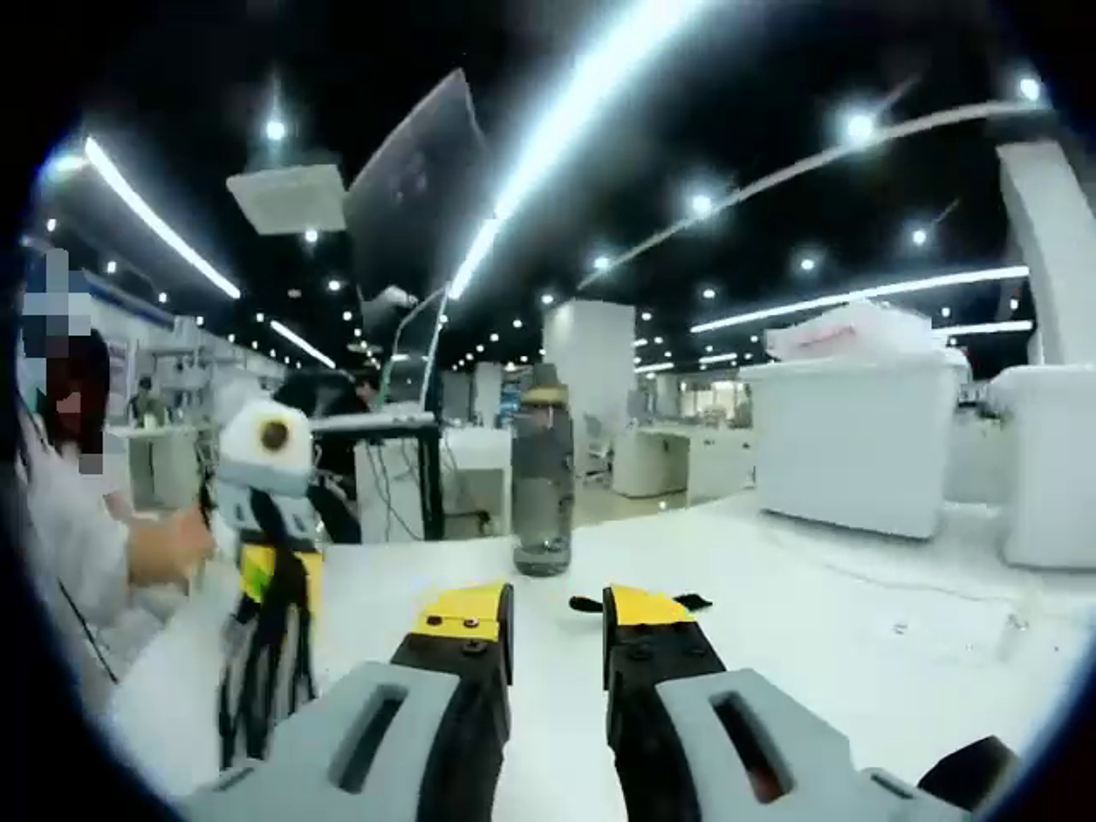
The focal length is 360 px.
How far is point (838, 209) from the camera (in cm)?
238.1
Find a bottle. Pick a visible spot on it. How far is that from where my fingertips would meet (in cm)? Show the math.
Where the fingertips would meet: at (596, 560), depth ≈ 12.8 cm
Bottle: at (542, 458), depth ≈ 40.1 cm
Forward = object depth − fingertip depth = 40.1 − 12.8 = 27.3 cm
Right of the fingertips ≈ -3.9 cm
Down from the fingertips ≈ -0.5 cm
Straight-line distance = √(forward² + right² + down²) = √(27.3² + (-3.9)² + (-0.5)²) = 27.6 cm
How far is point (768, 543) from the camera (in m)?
0.455
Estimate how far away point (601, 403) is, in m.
5.204
